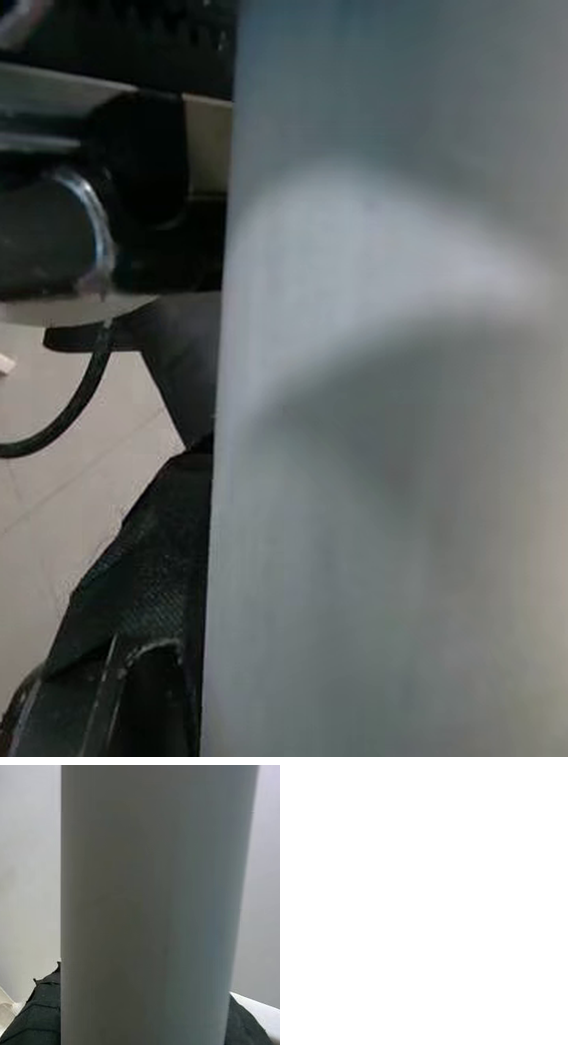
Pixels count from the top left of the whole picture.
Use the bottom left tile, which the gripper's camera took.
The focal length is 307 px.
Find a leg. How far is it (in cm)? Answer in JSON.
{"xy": [155, 946], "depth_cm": 5.8}
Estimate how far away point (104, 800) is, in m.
0.05
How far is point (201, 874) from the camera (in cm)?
5.6
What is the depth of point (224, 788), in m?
0.06
